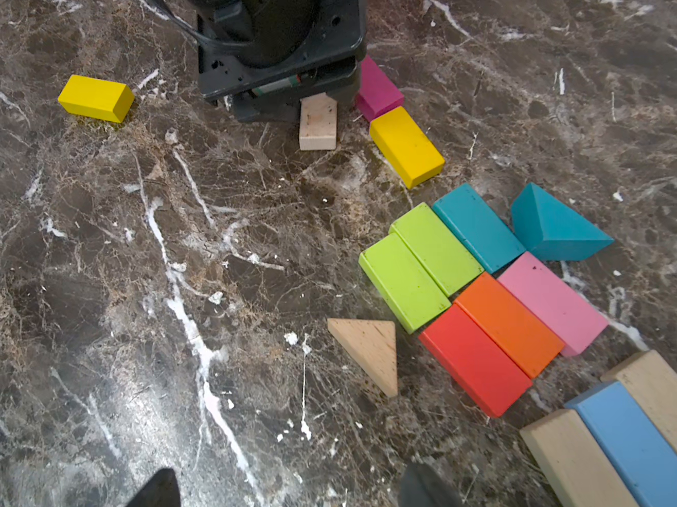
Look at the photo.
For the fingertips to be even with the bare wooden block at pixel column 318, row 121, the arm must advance 241 millimetres.
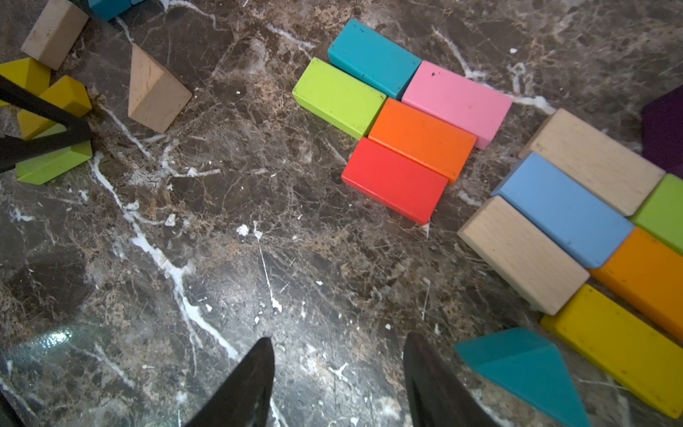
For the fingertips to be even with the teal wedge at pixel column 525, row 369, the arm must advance 7 millimetres.
